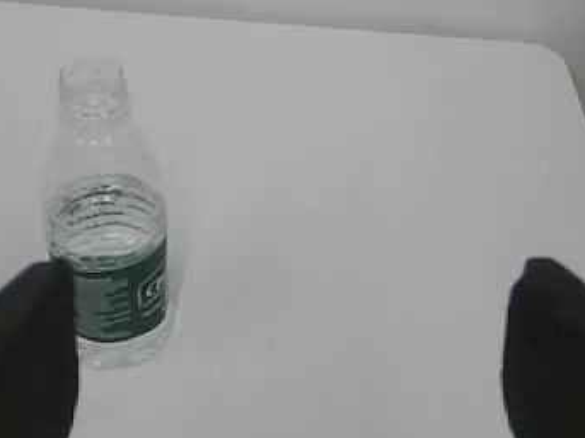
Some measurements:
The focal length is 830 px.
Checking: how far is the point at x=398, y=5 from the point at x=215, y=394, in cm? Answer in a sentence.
The segment joining the point at x=398, y=5 and the point at x=215, y=394 has a length of 39.2 centimeters.
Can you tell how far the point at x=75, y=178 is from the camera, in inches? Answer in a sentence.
The camera is separated from the point at x=75, y=178 by 15.3 inches.
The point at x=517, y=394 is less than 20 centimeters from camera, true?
yes
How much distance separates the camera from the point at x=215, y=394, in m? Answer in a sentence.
Along the camera's viewing axis, the point at x=215, y=394 is 0.457 meters out.
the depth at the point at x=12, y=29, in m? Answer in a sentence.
The point at x=12, y=29 lies at roughly 0.675 meters from the camera.
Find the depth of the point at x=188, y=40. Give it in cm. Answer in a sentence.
The z-distance from the camera to the point at x=188, y=40 is 68.3 centimeters.
